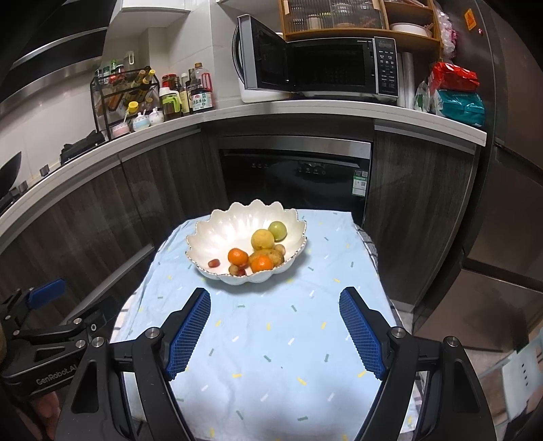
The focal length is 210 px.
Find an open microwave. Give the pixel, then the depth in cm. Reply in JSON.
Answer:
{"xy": [326, 68], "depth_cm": 60.2}

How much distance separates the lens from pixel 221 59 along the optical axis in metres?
0.711

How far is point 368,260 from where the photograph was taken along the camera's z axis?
43.4 centimetres

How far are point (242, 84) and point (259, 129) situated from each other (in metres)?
0.390

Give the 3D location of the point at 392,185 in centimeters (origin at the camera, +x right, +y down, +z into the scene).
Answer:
(34.7, -14.1, 53.5)

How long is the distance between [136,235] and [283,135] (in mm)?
598

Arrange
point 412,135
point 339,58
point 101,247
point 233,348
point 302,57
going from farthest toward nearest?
point 302,57
point 339,58
point 101,247
point 412,135
point 233,348

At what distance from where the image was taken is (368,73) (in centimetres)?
53.2

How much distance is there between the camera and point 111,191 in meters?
0.486

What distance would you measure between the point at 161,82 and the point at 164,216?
77.3 centimetres

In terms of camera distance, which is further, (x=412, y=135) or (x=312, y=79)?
(x=312, y=79)

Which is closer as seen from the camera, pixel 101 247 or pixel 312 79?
pixel 101 247

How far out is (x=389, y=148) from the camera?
0.481 m

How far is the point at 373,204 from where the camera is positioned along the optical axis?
0.603 meters

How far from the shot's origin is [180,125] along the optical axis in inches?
24.39

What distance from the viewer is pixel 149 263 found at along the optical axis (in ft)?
2.207

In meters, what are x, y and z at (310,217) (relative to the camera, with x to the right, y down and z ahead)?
(0.107, -0.048, 0.616)
